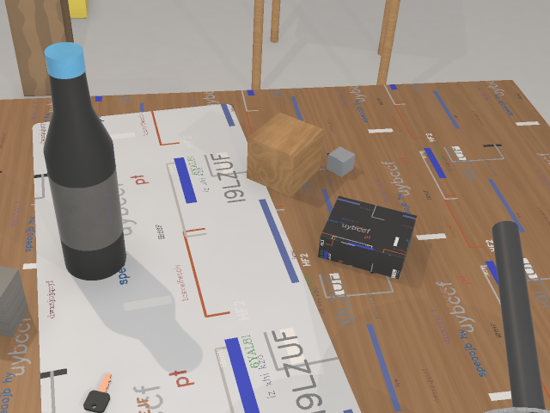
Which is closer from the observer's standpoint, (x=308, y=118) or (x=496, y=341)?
(x=496, y=341)

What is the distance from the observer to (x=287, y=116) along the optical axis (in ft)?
2.729

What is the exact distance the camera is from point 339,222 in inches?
28.89

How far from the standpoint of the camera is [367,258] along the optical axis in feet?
2.343

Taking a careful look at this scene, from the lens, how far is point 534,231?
30.94 inches

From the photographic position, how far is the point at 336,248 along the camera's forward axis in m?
0.720

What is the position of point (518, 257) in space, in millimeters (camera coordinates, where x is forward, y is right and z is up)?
(577, 197, -41)

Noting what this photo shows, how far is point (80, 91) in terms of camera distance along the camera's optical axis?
582mm

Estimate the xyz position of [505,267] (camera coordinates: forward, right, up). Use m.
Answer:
(0.572, 0.185, -0.049)

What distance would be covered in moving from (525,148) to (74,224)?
1.877 ft

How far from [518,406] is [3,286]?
425 millimetres

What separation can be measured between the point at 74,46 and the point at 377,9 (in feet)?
7.711

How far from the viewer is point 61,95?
579 millimetres

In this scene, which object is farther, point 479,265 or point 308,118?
point 308,118

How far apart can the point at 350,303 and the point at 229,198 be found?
0.195m

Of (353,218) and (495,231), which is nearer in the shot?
(495,231)

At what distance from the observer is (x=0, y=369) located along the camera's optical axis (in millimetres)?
611
